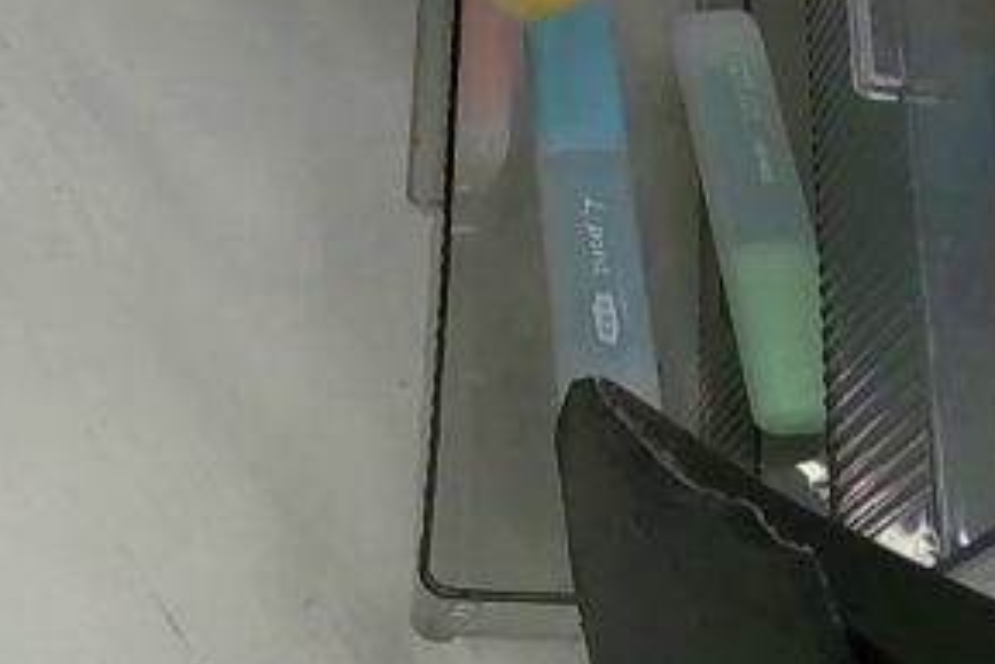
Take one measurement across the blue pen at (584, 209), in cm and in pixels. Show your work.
Actual size: about 2.1 cm
Endpoints: (547, 214), (632, 203)
Size in the image = sqrt((632 - 547)^2 + (214 - 203)^2) = 86 px
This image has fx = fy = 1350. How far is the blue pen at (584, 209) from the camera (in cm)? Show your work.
Distance from the camera = focal length * actual size / size in the image = 1350 * 2.1 / 86 = 33.0 cm
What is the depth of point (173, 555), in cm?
36.6
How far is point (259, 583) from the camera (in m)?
0.363
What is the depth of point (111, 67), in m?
0.439
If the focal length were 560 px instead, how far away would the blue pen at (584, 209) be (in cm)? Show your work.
Distance from the camera = focal length * actual size / size in the image = 560 * 2.1 / 86 = 13.7 cm
